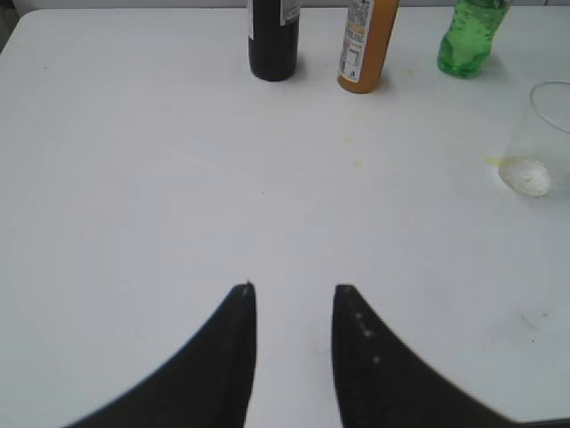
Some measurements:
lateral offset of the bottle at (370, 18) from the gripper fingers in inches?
Right by 3.3in.
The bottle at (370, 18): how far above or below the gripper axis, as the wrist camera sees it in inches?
Up by 3.3in.
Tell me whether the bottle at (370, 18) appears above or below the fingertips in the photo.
Above.
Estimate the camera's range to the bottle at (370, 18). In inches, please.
17.8in.
